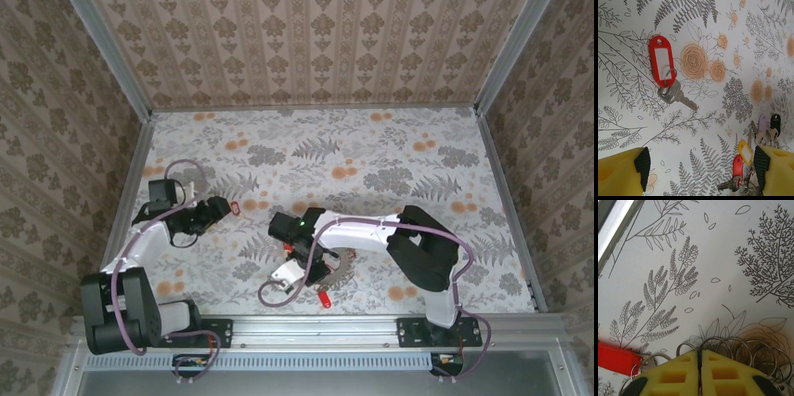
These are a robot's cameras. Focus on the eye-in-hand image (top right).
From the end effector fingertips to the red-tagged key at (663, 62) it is 0.098 m.
